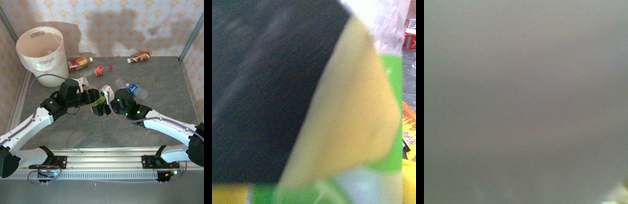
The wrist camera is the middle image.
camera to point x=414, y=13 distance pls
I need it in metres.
The camera is 0.530 metres from point x=414, y=13.
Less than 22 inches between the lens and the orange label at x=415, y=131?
Yes.
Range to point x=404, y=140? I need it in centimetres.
Depth: 25.4 centimetres.
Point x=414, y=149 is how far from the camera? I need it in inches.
About 9.4 inches from the camera.
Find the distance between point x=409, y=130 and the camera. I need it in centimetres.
Depth: 25.2 centimetres.
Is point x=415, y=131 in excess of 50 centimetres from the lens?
No.
